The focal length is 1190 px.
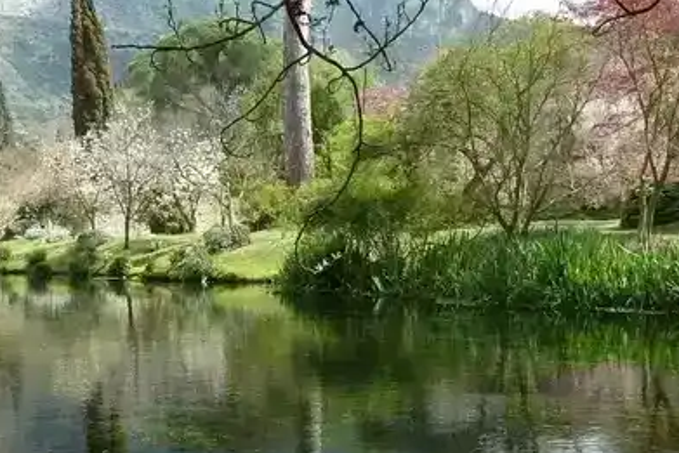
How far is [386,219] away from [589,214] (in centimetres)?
676

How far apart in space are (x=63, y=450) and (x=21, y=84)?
193ft

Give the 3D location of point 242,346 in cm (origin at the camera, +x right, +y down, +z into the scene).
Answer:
(-103, 127, 1260)

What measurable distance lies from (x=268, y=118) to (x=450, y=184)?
10465 mm

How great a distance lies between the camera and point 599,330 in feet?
42.6

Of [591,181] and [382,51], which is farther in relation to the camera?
[591,181]

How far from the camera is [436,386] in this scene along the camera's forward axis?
32.7 ft

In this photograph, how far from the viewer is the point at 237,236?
2242cm

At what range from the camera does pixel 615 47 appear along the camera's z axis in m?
15.7

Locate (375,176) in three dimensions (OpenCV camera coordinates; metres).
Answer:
(0.51, -0.71, 16.82)

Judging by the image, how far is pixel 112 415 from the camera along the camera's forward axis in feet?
29.3

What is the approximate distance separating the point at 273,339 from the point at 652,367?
4.30 m

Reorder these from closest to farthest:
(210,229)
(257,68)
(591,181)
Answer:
(591,181)
(210,229)
(257,68)

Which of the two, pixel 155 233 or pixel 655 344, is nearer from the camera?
pixel 655 344

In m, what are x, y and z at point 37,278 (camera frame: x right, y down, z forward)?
(-6.10, 1.05, 24.05)

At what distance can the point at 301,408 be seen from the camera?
907 cm

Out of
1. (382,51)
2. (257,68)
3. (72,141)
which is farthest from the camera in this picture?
(257,68)

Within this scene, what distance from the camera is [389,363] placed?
11.2 meters

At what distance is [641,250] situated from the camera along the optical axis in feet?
48.3

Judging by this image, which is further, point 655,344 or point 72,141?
point 72,141

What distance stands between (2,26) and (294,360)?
6285 cm

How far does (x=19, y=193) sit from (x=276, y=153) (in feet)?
24.2

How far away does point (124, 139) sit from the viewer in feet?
83.2
